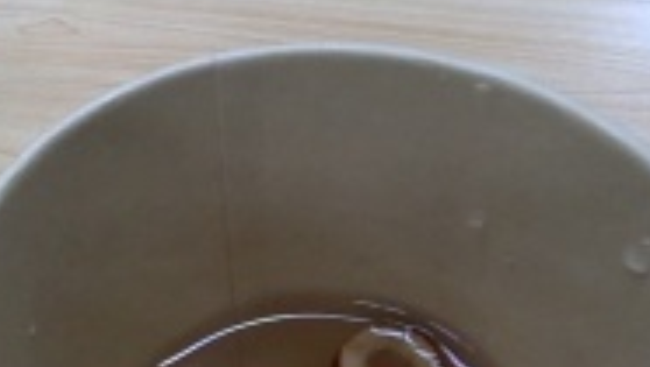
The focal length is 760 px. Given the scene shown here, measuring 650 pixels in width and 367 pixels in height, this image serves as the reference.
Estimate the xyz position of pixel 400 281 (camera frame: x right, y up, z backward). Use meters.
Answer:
(0.011, -0.015, -0.119)

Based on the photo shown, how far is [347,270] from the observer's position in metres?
0.121

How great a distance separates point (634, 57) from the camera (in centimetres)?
24.8

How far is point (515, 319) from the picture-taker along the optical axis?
0.342ft

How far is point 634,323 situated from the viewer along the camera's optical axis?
88 mm

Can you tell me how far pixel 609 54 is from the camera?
0.250 meters

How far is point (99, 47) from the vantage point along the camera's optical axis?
247 millimetres

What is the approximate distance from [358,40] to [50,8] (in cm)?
11.0

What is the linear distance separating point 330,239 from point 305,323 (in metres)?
0.018

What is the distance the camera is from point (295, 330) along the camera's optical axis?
0.126 metres

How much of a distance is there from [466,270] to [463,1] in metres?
0.181

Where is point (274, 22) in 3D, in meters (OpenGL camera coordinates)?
(-0.018, 0.054, -0.260)

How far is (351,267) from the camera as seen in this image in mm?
120

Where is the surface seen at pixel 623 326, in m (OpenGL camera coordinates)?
(0.034, -0.016, -0.089)

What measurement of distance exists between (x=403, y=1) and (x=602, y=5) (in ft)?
0.218

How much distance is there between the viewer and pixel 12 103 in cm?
22.3
